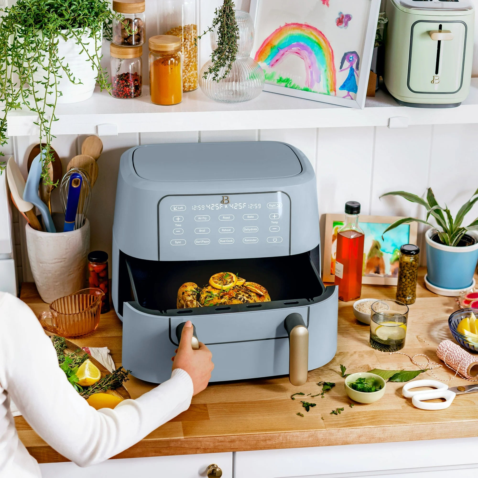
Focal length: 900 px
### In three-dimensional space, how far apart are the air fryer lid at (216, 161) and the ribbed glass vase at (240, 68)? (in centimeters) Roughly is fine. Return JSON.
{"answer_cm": 17}

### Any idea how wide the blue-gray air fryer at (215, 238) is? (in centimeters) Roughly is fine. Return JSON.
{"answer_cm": 39}

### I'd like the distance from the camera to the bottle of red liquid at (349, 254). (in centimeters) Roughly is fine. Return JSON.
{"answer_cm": 173}

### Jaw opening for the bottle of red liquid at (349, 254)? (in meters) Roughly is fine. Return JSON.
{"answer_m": 0.05}

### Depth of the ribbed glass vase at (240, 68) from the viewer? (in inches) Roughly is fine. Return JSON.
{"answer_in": 62}

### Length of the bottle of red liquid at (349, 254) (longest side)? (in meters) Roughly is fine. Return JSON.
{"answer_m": 0.20}

